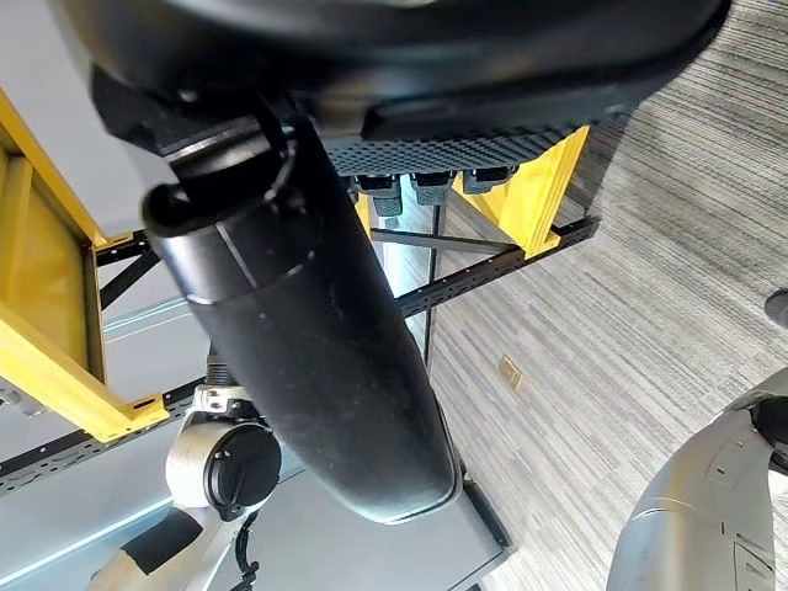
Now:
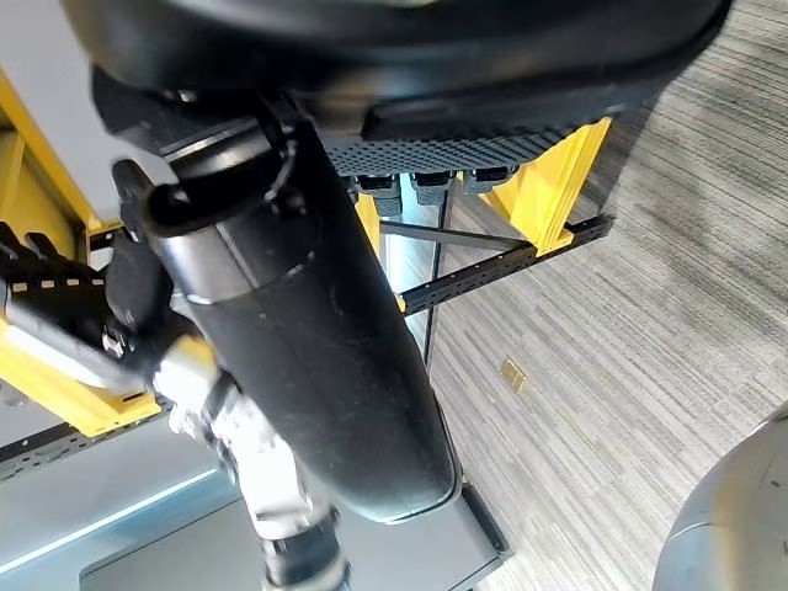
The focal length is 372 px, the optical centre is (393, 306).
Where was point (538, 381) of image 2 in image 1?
[535, 378]
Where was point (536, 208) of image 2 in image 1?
[523, 212]
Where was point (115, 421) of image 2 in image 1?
[126, 427]
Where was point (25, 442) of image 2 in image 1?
[43, 449]
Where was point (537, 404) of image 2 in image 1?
[534, 401]
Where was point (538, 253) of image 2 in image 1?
[526, 255]
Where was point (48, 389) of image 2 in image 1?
[65, 399]
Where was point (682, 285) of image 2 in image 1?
[666, 282]
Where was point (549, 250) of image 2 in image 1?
[537, 252]
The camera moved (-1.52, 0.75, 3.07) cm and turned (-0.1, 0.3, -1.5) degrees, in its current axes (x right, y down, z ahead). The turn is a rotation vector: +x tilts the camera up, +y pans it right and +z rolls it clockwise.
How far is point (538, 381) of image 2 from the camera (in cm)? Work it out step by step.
Match in image 1: (535, 378)
Lens distortion: small
With the camera's turn undone = (535, 378) rotated by (0.1, -0.3, 1.5) degrees = (531, 381)
Disparity in x = 531 - 538 = -7 px, too small to triangulate
Depth by eye ~ 118.2 cm
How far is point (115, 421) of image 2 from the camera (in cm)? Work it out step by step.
Match in image 1: (126, 427)
Lens distortion: small
With the camera's turn undone = (126, 427) rotated by (0.1, -0.3, 1.5) degrees = (120, 420)
Disparity in x = 120 - 115 = 5 px, too small to triangulate
Depth by eye ~ 50.6 cm
